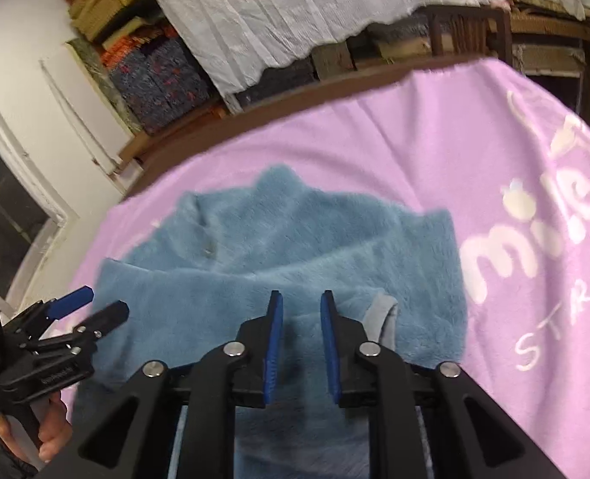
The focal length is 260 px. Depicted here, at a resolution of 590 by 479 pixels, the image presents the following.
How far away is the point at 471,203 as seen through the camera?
174mm

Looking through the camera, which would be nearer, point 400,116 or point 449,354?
point 449,354

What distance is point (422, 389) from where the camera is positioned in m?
0.063

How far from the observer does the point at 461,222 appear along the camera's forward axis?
0.547ft

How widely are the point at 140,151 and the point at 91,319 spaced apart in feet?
4.649

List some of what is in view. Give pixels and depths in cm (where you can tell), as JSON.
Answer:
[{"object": "white wall", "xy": [18, 62]}, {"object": "jacket", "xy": [287, 254], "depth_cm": 19.2}, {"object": "purple blanket", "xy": [454, 147], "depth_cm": 21.9}, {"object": "grey-lined cuff", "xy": [379, 318]}]

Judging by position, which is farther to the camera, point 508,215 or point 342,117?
point 342,117

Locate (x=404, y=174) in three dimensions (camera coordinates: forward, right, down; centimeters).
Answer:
(22.5, 10.2, -6.1)

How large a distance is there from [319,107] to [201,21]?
77.8 centimetres

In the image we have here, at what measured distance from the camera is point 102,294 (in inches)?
8.77

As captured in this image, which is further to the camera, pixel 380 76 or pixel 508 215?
pixel 380 76

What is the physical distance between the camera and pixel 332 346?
8.3 cm

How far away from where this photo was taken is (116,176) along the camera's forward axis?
1141mm

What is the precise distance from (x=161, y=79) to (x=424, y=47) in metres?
1.236

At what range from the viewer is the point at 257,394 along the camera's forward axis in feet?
0.211

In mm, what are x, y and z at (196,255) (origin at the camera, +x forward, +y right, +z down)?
(236, -93, 15)

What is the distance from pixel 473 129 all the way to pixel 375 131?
4.80 inches

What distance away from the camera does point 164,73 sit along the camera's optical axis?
3.301ft
